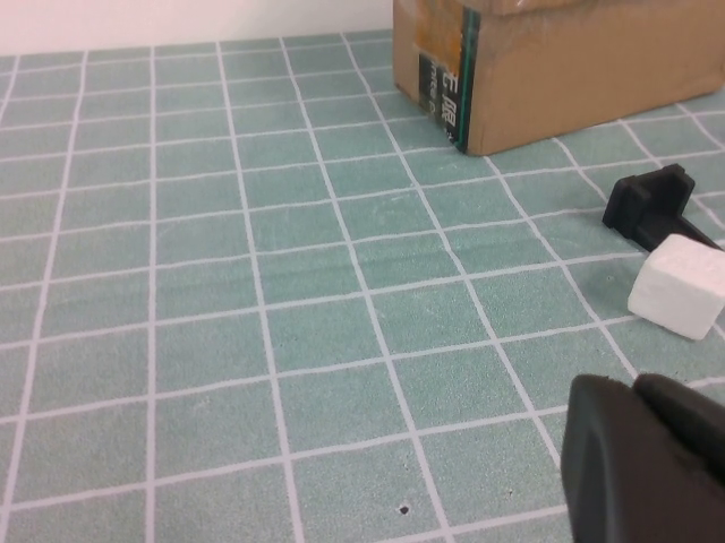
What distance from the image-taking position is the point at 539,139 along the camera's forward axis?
0.418m

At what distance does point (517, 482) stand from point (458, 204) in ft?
0.561

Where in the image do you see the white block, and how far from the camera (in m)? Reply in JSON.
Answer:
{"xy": [676, 300], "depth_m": 0.290}

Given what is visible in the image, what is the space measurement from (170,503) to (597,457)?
183mm

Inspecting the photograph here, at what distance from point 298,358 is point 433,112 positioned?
211 millimetres

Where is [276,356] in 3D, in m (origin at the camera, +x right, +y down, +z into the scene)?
(-0.034, 0.030, 0.289)

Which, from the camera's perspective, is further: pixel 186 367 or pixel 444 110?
pixel 444 110

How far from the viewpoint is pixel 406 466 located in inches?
9.86

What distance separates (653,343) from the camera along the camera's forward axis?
0.297 metres

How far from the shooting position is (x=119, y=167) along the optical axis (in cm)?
39.7

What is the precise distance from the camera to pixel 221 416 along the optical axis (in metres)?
0.266

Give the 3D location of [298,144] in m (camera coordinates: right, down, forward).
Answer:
(-0.037, -0.087, 0.419)

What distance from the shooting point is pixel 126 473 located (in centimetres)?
24.8

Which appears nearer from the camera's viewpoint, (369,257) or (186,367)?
(186,367)

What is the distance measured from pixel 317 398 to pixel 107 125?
10.20 inches

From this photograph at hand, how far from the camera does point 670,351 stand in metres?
0.294

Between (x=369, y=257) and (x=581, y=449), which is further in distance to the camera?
(x=369, y=257)

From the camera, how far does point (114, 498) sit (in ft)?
0.789
